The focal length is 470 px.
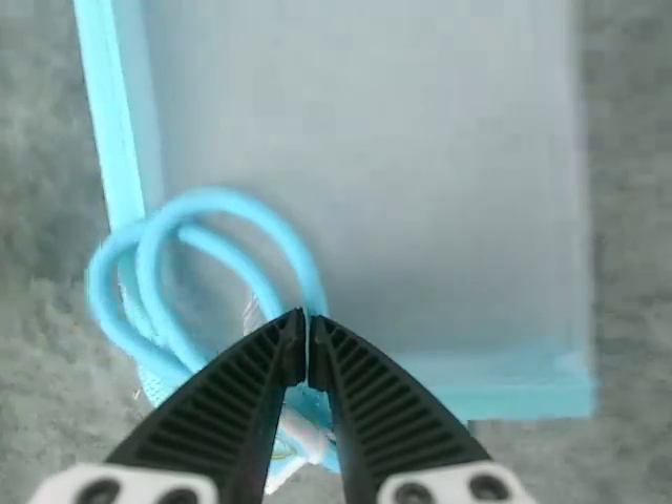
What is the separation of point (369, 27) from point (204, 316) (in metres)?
0.10

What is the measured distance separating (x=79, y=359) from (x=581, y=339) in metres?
0.16

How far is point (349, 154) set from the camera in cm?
14.8

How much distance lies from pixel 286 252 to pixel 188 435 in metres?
0.07

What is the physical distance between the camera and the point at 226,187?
14.9 cm

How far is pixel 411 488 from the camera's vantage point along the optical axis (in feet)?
0.25

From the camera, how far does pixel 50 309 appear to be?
15.0cm

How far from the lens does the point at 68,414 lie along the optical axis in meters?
0.15

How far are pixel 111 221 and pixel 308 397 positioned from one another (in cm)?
7.9

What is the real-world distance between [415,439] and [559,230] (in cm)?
9.3

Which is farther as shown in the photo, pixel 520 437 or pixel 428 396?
pixel 520 437

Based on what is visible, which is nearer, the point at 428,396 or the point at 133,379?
the point at 428,396

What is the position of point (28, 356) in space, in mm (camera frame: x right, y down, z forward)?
(-102, 33, 152)

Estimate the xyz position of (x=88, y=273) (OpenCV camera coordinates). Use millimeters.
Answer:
(-80, 7, 148)

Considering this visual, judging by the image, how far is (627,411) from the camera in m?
0.16

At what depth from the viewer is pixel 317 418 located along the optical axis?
0.444ft

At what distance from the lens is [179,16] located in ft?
0.47

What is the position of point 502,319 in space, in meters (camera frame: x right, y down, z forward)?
(0.051, 0.022, 0.154)

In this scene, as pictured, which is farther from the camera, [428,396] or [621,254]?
[621,254]

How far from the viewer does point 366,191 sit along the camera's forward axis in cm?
14.9

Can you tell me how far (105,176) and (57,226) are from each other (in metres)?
0.02
